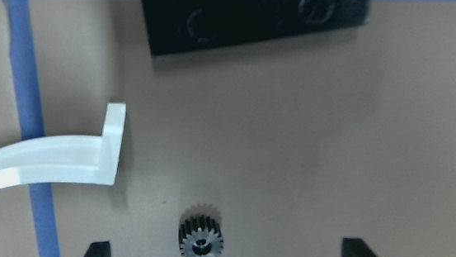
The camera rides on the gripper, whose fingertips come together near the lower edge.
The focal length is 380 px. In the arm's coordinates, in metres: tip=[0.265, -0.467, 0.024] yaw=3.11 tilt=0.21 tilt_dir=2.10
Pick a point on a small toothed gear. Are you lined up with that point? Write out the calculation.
Small toothed gear: at (200, 234)
Going straight down, the gripper lands at: (213, 211)
Offset right in the picture ~ -0.008 m
Offset up in the picture ~ -0.006 m
Picture right, in the arm's axes = (cos(yaw), sin(yaw)) = (cos(3.11), sin(3.11)) = (-1.000, 0.032)
Picture up, in the arm's axes = (-sin(yaw), cos(yaw)) = (-0.032, -1.000)
Move = offset right * picture right + offset up * picture up = -0.008 * (-1.000, 0.032) + (-0.006) * (-0.032, -1.000) = (0.008, 0.006) m
Goal = tip + move = (0.265, -0.467) + (0.008, 0.006) = (0.273, -0.461) m
Length of the move = sqrt(0.008**2 + 0.006**2) = 0.010 m
Lined up (within 0.02 m)? 0.010 < 0.02, so yes
